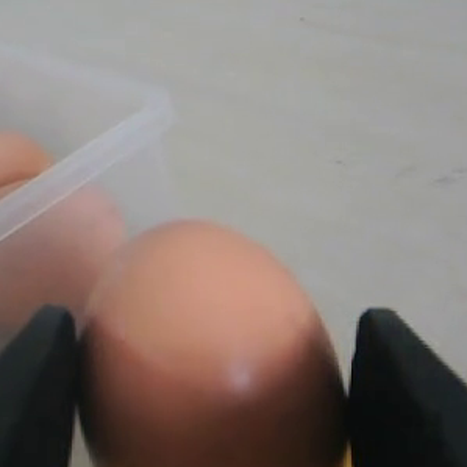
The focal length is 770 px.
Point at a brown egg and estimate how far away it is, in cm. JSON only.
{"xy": [213, 397], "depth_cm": 9.9}
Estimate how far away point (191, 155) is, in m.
0.321
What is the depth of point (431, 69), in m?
0.341
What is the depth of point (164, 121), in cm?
22.8
